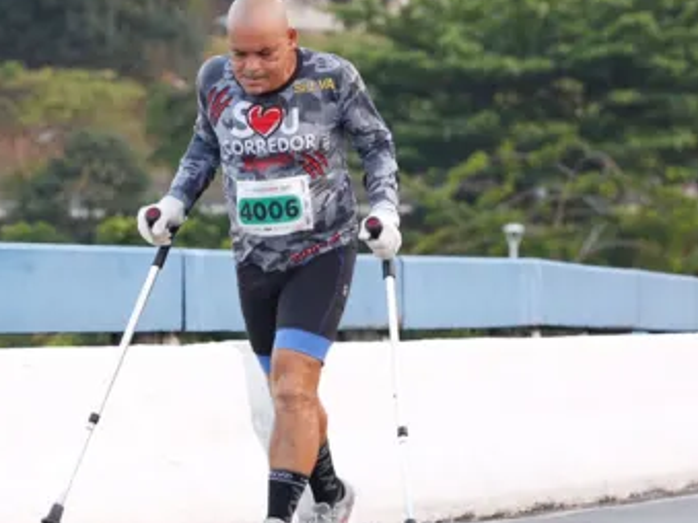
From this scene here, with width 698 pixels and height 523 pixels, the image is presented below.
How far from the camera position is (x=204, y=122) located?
11091mm

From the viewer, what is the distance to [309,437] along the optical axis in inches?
424

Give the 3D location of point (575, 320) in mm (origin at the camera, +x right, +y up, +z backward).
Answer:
(1534, -398, -22240)

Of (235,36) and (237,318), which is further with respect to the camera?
(237,318)

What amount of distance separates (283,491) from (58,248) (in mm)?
5503

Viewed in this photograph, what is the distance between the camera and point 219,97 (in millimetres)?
10944

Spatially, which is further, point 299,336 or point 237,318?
point 237,318

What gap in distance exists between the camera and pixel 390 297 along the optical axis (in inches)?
436

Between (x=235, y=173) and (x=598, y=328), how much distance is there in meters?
12.7

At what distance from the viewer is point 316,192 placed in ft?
35.5

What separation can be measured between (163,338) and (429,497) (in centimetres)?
281

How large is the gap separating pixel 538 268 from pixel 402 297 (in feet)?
6.34

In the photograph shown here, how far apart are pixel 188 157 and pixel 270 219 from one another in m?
0.60

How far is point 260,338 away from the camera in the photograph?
11.2 metres

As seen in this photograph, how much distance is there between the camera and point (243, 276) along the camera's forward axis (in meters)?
11.0

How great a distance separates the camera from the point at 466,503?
1427 centimetres

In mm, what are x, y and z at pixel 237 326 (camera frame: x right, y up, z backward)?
(-562, -328, -16554)

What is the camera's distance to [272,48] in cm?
1065

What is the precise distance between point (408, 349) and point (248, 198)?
3.25 meters

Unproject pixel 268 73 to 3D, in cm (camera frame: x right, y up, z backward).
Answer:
(-26, 62, -1071)

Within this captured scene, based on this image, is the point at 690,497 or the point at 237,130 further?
the point at 690,497
